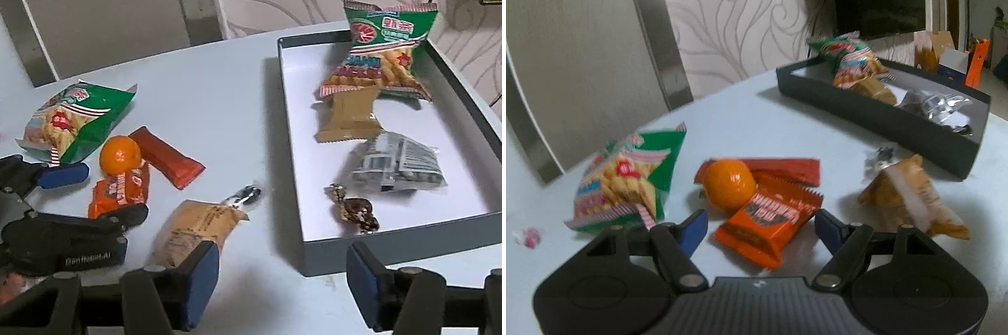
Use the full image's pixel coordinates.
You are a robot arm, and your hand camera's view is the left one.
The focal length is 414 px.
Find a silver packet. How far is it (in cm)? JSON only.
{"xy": [398, 159], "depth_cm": 30.4}
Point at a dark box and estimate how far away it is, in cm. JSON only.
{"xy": [499, 214], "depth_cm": 25.7}
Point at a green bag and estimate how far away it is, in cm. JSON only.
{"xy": [386, 52], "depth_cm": 39.0}
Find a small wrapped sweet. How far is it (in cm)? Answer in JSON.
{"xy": [246, 195], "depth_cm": 34.1}
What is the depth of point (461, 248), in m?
0.279
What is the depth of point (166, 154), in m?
0.393
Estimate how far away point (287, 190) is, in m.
0.352
